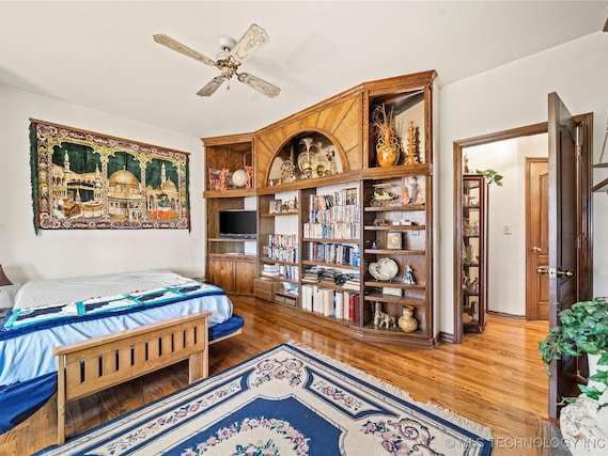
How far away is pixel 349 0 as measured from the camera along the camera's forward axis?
1674mm

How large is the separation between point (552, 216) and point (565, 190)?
455 mm

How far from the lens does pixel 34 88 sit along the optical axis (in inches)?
109

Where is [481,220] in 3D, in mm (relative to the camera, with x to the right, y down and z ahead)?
(2037, -85, 2994)

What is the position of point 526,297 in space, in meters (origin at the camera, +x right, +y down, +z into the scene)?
(2.82, 0.89, 3.33)

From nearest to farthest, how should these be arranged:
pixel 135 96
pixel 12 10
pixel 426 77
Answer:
1. pixel 12 10
2. pixel 426 77
3. pixel 135 96

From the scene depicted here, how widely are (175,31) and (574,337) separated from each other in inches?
124

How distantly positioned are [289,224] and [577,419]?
3.29 m

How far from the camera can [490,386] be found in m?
1.96

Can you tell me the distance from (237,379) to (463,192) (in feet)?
9.87

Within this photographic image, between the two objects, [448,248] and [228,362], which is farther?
[448,248]

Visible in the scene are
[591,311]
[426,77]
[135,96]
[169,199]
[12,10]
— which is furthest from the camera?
[169,199]

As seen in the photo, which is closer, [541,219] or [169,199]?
[541,219]

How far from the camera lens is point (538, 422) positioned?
1600mm

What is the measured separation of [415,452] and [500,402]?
2.81 ft

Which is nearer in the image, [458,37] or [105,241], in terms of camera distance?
[458,37]

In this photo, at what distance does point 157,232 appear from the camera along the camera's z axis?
3.94 m

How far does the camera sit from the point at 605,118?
6.42 ft

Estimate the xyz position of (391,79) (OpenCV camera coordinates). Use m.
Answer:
(0.89, -1.52, 2.63)

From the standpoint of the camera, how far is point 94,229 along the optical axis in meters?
3.35

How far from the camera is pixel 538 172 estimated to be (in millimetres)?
3334

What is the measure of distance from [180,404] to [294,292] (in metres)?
2.09

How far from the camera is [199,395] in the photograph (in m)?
1.79
